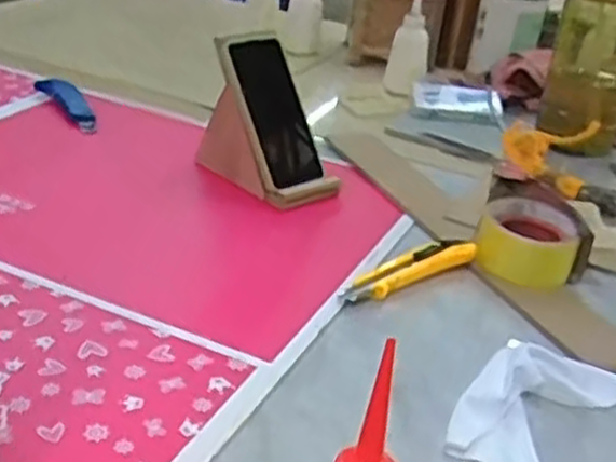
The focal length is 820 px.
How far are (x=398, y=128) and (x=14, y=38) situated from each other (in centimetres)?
63.8

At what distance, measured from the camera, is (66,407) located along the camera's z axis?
554 mm

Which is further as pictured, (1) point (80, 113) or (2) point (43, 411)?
(1) point (80, 113)

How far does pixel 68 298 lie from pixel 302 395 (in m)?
0.22

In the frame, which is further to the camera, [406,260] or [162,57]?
[162,57]

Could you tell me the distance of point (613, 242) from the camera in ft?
2.84

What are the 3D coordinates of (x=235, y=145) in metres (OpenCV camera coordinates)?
(-0.079, -0.094, 0.897)

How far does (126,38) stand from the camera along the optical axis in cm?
133.7

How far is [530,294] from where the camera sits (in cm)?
75.8

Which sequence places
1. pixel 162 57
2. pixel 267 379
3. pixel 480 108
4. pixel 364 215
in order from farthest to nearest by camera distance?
1. pixel 162 57
2. pixel 480 108
3. pixel 364 215
4. pixel 267 379

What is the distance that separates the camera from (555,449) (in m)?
0.58

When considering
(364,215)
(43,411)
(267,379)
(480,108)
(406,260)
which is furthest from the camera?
(480,108)

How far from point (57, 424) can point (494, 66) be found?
100.9 centimetres

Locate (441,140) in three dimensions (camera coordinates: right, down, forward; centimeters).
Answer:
(18.0, -12.1, 111.9)

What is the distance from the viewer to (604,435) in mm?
602

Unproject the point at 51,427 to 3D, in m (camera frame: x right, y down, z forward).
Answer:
(-0.169, 0.130, 0.536)

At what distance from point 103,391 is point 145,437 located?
55 mm

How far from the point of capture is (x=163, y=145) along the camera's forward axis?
102.3 centimetres

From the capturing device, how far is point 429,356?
66.6 centimetres

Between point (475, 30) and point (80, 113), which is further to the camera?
point (475, 30)

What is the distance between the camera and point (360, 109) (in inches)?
47.73

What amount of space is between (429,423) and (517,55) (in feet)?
2.69

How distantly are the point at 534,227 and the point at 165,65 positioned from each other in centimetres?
69.6
